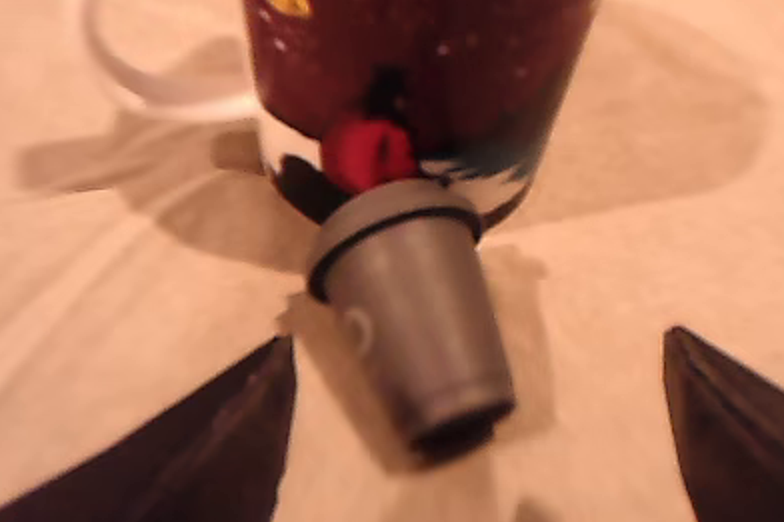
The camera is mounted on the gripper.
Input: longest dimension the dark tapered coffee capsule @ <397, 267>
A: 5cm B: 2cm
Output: A
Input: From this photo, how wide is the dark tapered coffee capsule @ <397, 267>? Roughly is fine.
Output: 3cm
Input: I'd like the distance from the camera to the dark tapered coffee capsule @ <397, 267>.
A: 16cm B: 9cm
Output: A
